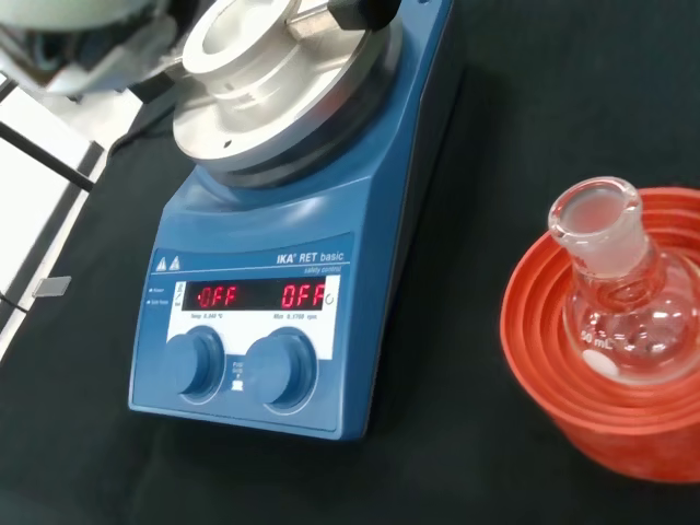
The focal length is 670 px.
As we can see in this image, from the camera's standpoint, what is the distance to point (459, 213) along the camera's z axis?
1.190 feet

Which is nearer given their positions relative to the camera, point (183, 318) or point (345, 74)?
point (345, 74)

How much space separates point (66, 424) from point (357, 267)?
0.27m

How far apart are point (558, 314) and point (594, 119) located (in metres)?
0.14

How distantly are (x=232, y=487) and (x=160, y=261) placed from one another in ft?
0.45

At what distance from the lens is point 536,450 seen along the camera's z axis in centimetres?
27.0

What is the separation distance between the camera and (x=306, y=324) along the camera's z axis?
0.32 metres

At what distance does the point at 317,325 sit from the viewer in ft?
1.02

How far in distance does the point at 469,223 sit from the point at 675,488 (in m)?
0.16

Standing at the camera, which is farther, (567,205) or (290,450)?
(290,450)

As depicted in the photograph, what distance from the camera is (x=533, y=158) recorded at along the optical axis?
356 mm

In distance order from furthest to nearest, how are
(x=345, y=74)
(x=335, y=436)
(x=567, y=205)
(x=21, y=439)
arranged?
1. (x=21, y=439)
2. (x=345, y=74)
3. (x=335, y=436)
4. (x=567, y=205)

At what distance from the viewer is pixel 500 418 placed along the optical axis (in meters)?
0.29

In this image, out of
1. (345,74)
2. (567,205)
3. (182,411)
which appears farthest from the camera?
(182,411)

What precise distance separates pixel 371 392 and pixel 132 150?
0.42 meters

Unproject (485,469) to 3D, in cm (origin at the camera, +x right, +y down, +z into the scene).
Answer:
(5.5, 8.5, 27.8)

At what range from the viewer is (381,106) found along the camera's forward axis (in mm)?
352

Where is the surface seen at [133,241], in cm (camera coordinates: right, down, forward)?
(-17.5, -1.8, 53.9)

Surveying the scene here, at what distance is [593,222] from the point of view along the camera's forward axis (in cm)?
20.1

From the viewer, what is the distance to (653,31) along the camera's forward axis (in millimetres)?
358

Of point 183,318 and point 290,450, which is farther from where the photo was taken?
point 183,318

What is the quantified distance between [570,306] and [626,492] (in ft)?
0.24

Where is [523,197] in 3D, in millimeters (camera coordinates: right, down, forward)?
(88, -34, 345)
